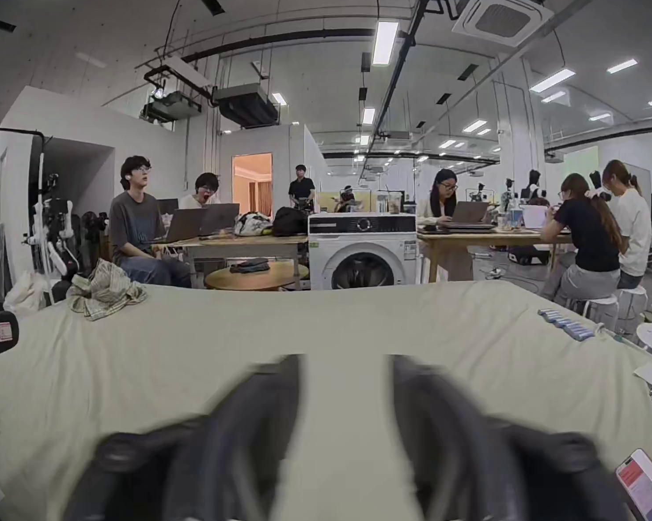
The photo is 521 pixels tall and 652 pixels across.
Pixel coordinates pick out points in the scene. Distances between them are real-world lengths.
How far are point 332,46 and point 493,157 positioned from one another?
19.246 ft

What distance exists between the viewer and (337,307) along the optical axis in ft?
2.59

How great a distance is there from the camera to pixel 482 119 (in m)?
5.49

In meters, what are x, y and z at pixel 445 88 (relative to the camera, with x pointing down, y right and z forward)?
(-5.537, 3.772, 6.206)

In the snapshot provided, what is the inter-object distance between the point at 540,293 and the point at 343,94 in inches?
303.39

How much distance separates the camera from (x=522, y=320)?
546mm

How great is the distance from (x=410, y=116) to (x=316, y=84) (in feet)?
10.84

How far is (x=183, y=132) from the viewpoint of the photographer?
510.1 cm

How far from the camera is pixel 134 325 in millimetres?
608

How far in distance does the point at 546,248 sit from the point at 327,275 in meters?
3.85

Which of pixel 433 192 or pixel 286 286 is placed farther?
pixel 433 192

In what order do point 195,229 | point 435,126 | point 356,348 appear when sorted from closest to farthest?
point 356,348 → point 195,229 → point 435,126

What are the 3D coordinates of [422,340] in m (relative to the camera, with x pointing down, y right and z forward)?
(0.190, 0.221, 0.540)

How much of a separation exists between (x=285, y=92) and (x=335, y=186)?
3.43 meters

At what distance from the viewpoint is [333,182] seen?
7785 mm

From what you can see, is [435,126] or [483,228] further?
[435,126]

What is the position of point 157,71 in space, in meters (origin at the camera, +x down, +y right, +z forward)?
(-3.337, -3.154, 3.003)

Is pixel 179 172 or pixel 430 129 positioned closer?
pixel 179 172

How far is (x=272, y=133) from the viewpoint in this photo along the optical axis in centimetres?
571.5

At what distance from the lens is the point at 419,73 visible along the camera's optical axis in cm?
563.5

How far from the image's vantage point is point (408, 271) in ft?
4.33

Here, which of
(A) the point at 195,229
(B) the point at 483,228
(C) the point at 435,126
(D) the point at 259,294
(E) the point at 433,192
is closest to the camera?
(D) the point at 259,294

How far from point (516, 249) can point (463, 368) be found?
4.01 m
